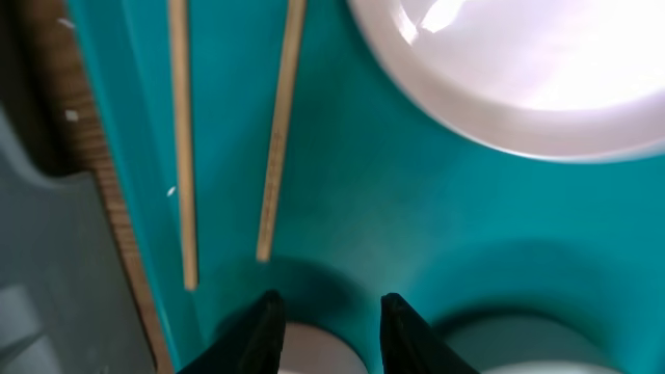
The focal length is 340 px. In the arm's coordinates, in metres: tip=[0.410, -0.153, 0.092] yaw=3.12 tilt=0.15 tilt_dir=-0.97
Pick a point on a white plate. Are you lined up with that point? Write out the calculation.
White plate: at (534, 73)
Going straight down, the gripper lands at: (346, 200)
Gap right in the picture: about 0.077 m
Gap up in the picture: about 0.064 m
Picture right, in the arm's axes = (cos(yaw), sin(yaw)) = (cos(3.12), sin(3.12)) = (-1.000, 0.022)
Picture up, in the arm's axes = (-sin(yaw), cos(yaw)) = (-0.022, -1.000)
Move = gap right * picture right + gap up * picture up = 0.077 * (-1.000, 0.022) + 0.064 * (-0.022, -1.000) = (-0.078, -0.062) m
Target = tip + move = (0.410, -0.153) + (-0.078, -0.062) = (0.332, -0.215) m
Distance to move = sqrt((-0.078)^2 + (-0.062)^2) = 0.100 m
Lined up (within 0.02 m)? 0.100 >= 0.02, so no
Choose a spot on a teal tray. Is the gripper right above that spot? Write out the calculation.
Teal tray: at (432, 218)
Going straight down, the gripper lands at: (346, 200)
Gap right in the picture: about 0.045 m
Gap up in the picture: about -0.008 m
Picture right, in the arm's axes = (cos(yaw), sin(yaw)) = (cos(3.12), sin(3.12)) = (-1.000, 0.022)
Picture up, in the arm's axes = (-sin(yaw), cos(yaw)) = (-0.022, -1.000)
Move = gap right * picture right + gap up * picture up = 0.045 * (-1.000, 0.022) + (-0.008) * (-0.022, -1.000) = (-0.045, 0.009) m
Target = tip + move = (0.410, -0.153) + (-0.045, 0.009) = (0.365, -0.144) m
Distance to move = sqrt((-0.045)^2 + 0.009^2) = 0.046 m
Lined up (within 0.02 m)? 0.046 >= 0.02, so no
